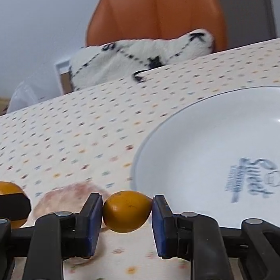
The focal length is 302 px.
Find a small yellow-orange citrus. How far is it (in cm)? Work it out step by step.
Location: (127, 211)
Edge pixels: (127, 190), (127, 232)
Span in the image = 232 - 190 = 42 px
Physical span ≈ 2.0 cm
Distance from the camera = focal length × physical span / span in the image = 302 × 2.0 / 42 = 14.4 cm
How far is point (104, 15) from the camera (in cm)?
97.5
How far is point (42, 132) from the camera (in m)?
0.47
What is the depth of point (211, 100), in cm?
31.0
